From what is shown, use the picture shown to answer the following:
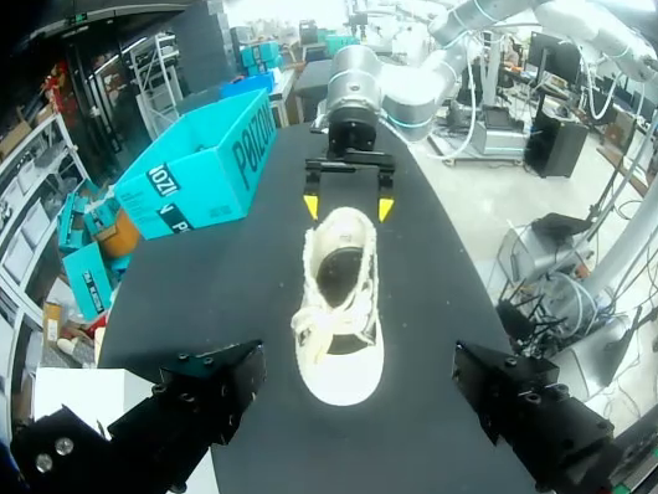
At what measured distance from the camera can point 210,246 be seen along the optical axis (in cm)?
45.5

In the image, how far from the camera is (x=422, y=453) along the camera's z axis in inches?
7.81

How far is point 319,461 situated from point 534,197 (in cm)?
201.8

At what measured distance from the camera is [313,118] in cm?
130.5

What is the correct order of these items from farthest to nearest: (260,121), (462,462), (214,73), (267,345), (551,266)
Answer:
(214,73) > (551,266) > (260,121) > (267,345) > (462,462)

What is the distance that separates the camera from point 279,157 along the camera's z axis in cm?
63.4

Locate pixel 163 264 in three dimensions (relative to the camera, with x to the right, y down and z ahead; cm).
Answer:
(-33.2, 3.2, 44.6)

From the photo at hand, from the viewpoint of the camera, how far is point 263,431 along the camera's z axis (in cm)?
24.0

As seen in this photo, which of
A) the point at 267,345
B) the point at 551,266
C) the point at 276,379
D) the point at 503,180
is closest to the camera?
the point at 276,379

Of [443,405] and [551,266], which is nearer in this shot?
[443,405]

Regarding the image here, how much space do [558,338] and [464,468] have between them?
911 millimetres

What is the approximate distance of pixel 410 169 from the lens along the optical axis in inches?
20.52

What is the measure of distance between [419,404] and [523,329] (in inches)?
34.72

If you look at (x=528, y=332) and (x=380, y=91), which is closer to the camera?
(x=380, y=91)

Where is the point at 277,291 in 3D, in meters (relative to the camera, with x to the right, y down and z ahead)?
(-0.074, 0.062, 0.368)

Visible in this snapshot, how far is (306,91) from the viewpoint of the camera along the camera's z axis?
3.835ft

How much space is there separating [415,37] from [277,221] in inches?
190.62

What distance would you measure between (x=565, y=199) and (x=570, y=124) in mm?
611

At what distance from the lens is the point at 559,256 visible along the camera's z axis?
0.76 m

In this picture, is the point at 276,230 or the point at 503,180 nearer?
the point at 276,230

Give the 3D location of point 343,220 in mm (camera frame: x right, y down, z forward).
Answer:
(21, -39, 383)

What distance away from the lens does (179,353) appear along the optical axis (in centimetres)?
32.0

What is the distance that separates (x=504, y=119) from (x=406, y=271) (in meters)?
1.96
